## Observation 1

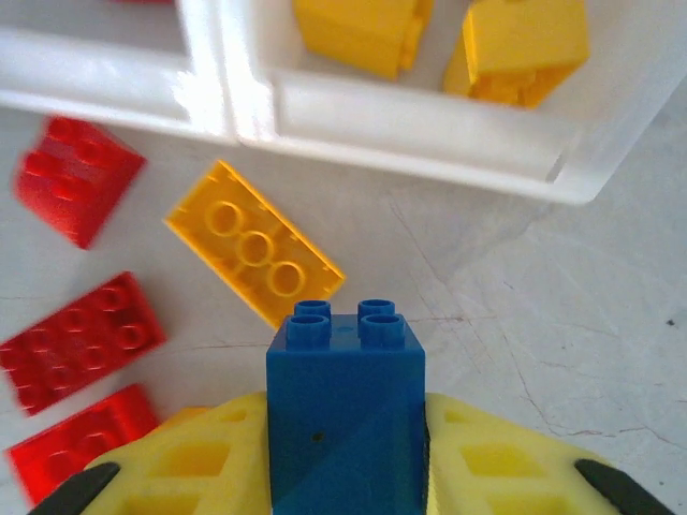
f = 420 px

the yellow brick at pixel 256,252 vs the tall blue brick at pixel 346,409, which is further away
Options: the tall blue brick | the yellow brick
the yellow brick
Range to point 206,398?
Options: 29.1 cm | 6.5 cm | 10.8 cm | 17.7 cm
17.7 cm
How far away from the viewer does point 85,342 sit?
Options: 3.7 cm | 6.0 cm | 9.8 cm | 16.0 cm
16.0 cm
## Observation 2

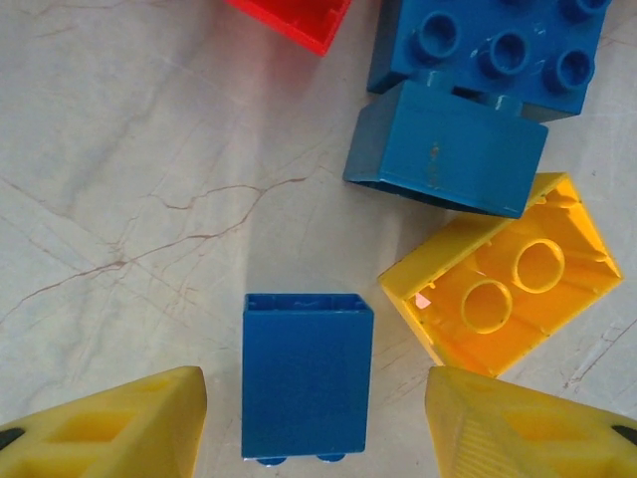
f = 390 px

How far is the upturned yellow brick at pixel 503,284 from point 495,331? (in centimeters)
1.3 cm
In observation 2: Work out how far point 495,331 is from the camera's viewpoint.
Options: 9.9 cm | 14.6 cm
9.9 cm
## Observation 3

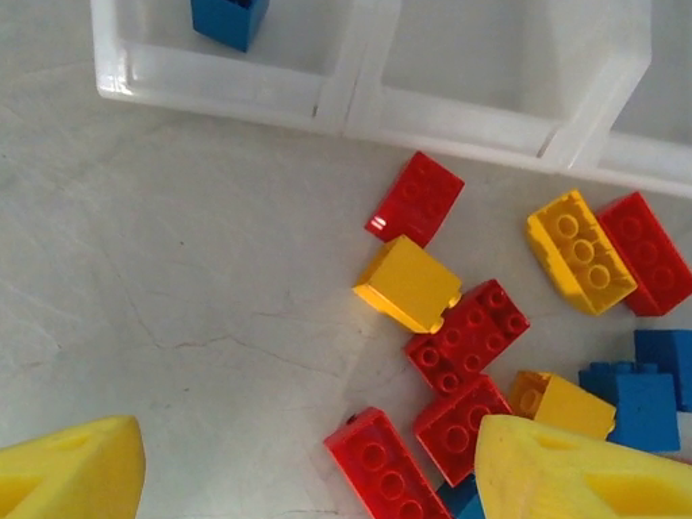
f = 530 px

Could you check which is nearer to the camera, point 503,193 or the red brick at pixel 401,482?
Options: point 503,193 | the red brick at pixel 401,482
the red brick at pixel 401,482
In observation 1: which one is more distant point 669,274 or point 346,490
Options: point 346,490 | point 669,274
point 669,274
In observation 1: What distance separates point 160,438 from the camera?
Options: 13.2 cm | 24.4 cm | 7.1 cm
7.1 cm
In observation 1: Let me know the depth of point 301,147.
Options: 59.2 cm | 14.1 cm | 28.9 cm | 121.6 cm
14.1 cm
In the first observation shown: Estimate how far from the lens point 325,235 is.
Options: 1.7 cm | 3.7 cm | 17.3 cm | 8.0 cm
17.3 cm
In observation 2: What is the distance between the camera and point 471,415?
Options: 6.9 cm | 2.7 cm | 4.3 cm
6.9 cm
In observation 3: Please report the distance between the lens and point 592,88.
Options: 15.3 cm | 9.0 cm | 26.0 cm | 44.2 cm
26.0 cm
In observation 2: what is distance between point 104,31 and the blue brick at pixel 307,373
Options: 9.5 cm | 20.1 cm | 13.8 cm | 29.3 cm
9.5 cm
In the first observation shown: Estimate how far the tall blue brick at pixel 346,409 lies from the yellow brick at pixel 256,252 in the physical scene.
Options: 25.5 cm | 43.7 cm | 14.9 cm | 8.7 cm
8.7 cm
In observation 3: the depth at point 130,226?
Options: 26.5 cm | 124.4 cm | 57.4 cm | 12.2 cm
26.5 cm
